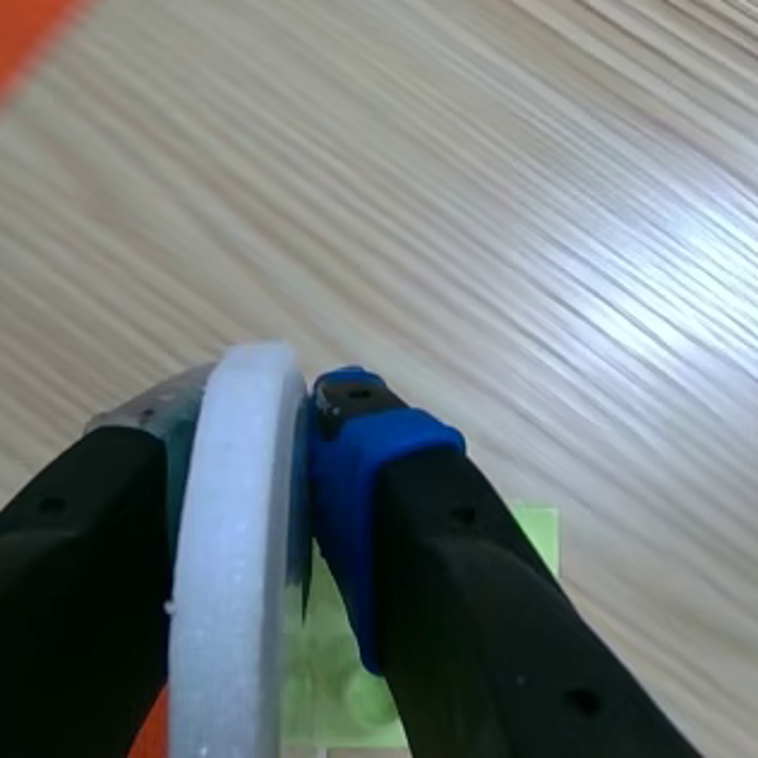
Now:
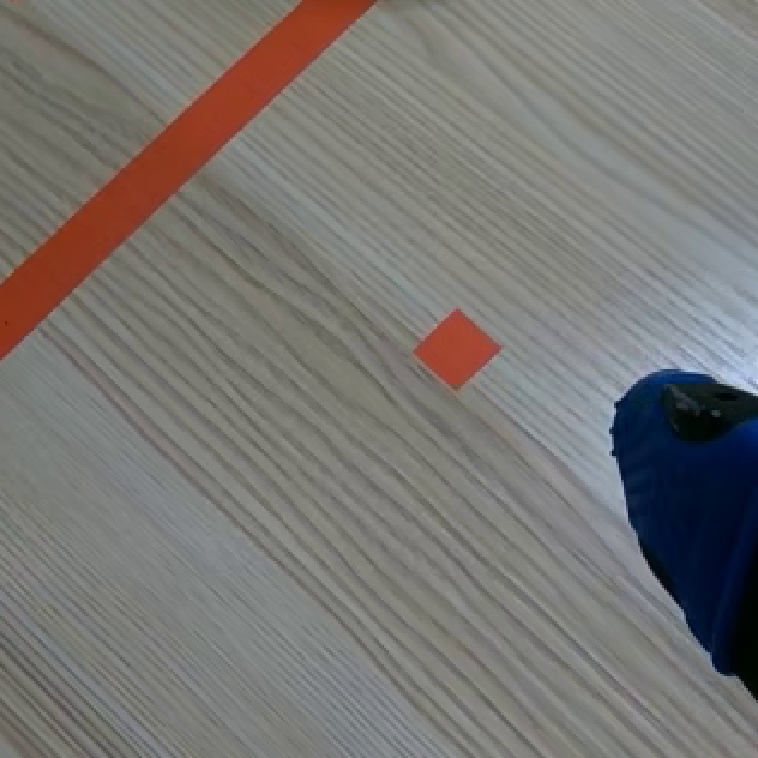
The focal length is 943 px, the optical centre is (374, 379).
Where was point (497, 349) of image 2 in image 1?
hidden
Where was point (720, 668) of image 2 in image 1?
on the gripper
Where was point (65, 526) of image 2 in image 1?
out of view
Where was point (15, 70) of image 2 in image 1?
out of view
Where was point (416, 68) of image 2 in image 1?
[69, 228]
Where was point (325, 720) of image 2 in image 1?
out of view
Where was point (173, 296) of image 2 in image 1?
out of view
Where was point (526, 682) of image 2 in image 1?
out of view
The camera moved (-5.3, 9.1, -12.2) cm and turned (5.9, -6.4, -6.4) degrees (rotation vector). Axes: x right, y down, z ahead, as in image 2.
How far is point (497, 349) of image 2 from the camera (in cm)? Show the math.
In image 1: hidden, so can't triangulate
Depth by eye ≈ 29.7 cm
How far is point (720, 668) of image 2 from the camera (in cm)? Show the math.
In image 1: it moves with the camera, so can't triangulate
Depth by eye ≈ 10.3 cm
